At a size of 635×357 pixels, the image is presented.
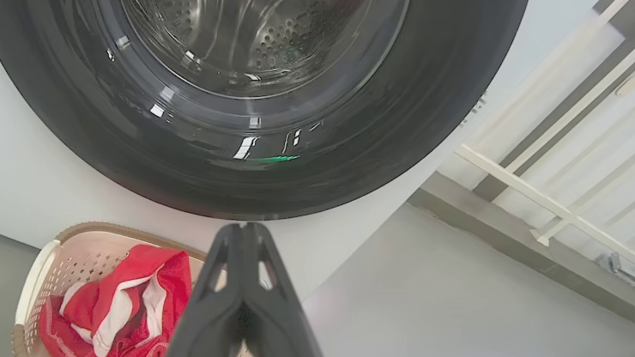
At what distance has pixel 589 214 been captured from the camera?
1.798 m

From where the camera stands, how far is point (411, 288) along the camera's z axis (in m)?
1.121

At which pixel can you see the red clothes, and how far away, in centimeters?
(105, 331), 40.9 centimeters

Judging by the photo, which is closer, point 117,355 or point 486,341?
point 117,355

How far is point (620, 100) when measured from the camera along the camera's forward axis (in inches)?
60.24

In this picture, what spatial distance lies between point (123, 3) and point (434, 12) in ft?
0.987

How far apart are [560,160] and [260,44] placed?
5.014 ft

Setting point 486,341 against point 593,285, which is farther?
point 593,285

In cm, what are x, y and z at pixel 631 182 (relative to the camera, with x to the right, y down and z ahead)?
(112.7, 1.2, 171.2)

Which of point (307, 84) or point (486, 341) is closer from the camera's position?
point (307, 84)

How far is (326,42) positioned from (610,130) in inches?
58.81

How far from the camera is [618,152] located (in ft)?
5.380

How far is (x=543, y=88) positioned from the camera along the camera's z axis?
1.523 m

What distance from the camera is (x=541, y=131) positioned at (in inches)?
63.35

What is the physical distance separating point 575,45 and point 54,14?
59.76 inches

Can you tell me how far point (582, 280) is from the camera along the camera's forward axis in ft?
5.847

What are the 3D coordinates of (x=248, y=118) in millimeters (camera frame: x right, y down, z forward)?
(-80, -69, 482)

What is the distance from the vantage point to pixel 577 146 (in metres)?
1.634
